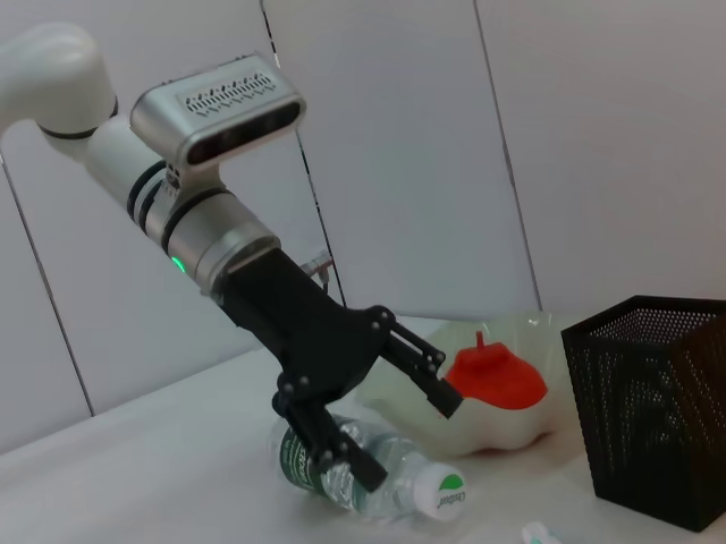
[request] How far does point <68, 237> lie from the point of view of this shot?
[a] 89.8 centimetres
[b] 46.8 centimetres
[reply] a
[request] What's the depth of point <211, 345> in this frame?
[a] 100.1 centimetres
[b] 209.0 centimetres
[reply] a
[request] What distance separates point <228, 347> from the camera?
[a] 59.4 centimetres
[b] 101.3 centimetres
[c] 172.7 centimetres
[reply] b
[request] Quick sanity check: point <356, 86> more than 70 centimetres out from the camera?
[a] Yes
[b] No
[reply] a
